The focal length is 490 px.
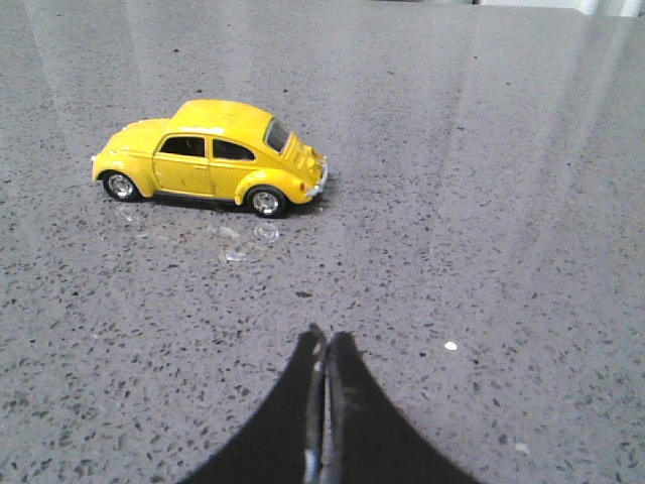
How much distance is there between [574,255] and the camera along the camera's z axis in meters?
0.217

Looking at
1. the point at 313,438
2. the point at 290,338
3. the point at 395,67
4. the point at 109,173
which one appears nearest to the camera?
the point at 313,438

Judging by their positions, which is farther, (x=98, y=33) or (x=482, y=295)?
(x=98, y=33)

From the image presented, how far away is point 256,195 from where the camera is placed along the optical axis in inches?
8.90

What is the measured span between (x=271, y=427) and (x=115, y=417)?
9.5cm

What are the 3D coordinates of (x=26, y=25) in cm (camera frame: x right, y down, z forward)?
(-27.6, -18.9, 45.8)

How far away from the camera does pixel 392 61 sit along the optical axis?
41.9 centimetres

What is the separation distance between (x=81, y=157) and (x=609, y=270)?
26.6 centimetres

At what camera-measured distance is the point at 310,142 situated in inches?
11.58

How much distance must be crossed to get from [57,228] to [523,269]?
203 mm

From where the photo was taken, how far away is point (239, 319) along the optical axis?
7.13 inches

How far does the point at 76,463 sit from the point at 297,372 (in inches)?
3.42

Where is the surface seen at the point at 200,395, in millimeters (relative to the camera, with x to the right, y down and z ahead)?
(-40, 51, 155)

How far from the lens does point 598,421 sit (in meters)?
0.153

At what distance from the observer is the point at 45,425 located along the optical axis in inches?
5.75

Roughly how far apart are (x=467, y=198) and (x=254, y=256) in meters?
0.113

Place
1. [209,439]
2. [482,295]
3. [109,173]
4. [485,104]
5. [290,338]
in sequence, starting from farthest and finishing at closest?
[485,104]
[109,173]
[482,295]
[290,338]
[209,439]

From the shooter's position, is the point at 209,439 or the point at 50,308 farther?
the point at 50,308

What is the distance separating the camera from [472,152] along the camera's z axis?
29.0 centimetres

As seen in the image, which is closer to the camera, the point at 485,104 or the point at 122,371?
the point at 122,371

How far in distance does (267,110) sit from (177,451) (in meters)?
0.236

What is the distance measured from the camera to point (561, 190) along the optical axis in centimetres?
26.0

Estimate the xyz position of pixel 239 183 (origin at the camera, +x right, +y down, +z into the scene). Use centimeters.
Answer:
(-4.0, -2.2, 22.6)
